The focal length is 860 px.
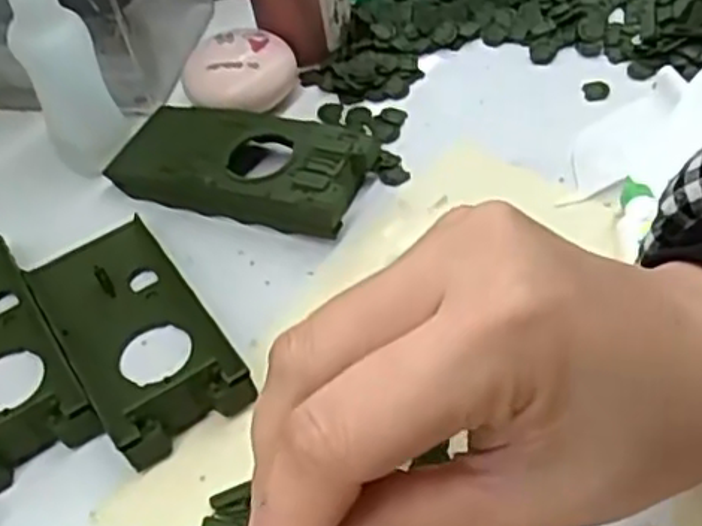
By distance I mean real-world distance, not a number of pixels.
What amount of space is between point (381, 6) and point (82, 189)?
6.31 inches

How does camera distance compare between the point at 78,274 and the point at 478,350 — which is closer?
the point at 478,350

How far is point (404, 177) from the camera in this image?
35.3 centimetres

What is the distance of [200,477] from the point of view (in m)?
0.274

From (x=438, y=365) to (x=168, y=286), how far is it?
0.641 ft

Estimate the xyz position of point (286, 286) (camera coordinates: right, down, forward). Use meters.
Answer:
(-0.024, 0.009, 0.323)

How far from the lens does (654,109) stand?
0.354m

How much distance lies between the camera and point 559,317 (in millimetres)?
154

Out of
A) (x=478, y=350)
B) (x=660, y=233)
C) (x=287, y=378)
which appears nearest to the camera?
(x=478, y=350)

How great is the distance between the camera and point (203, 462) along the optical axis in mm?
277

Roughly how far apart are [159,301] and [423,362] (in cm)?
19.2

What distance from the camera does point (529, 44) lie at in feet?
1.306

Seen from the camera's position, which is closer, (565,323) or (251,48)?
(565,323)

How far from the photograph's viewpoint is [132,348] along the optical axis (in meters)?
0.315

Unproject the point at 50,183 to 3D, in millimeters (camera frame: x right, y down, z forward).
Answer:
(-129, -34, 391)

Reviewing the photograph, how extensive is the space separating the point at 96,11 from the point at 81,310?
0.402 feet

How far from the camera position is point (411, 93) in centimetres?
38.8

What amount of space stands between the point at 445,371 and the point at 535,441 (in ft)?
0.098

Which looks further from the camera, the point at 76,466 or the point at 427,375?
the point at 76,466

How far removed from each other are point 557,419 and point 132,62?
11.16 inches

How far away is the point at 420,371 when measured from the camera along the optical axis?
0.499ft

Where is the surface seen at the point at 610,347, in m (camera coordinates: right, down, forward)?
(0.050, 0.016, 0.162)

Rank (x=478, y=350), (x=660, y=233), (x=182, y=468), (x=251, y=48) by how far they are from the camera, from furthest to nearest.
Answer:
(x=251, y=48), (x=182, y=468), (x=660, y=233), (x=478, y=350)
